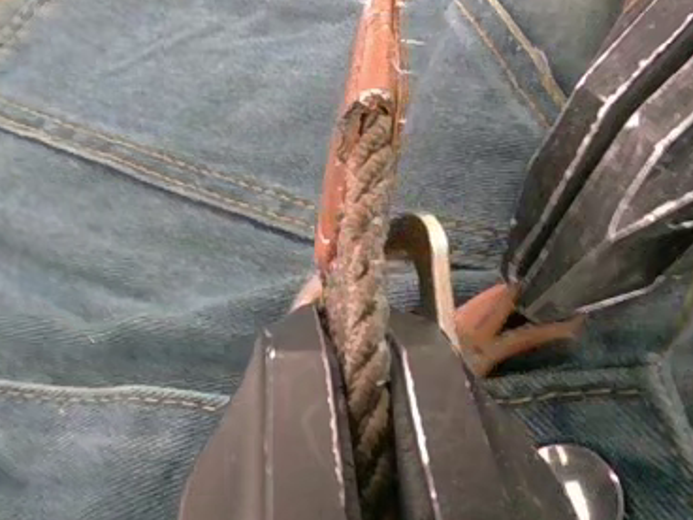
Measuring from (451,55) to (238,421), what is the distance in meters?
0.165

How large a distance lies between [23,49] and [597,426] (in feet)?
0.696

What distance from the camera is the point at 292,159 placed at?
7.97 inches

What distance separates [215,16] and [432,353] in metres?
0.194

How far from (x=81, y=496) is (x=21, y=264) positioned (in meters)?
0.070

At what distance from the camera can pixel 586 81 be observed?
109 millimetres

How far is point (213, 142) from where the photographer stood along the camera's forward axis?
0.209m

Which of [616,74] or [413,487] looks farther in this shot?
[616,74]

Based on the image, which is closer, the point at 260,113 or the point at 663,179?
the point at 663,179

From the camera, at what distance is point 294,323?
8.2cm

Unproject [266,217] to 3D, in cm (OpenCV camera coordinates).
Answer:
(-2.1, -1.1, 19.1)

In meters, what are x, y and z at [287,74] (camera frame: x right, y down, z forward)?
(-0.018, -0.055, 0.221)

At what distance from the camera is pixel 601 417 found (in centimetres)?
13.5

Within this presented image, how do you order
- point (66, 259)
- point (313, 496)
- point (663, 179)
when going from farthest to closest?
point (66, 259)
point (663, 179)
point (313, 496)

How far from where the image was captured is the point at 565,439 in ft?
0.434

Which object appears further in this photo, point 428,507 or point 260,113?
point 260,113

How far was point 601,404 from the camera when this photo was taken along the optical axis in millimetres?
136

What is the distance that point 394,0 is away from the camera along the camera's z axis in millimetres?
105

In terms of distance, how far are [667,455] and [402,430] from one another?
8.0cm

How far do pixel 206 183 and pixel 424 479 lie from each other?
14.9 cm

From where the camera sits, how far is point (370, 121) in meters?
0.091

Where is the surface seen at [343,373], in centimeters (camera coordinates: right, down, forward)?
(0.0, 1.2, 7.7)

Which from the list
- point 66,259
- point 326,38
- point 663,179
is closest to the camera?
point 663,179
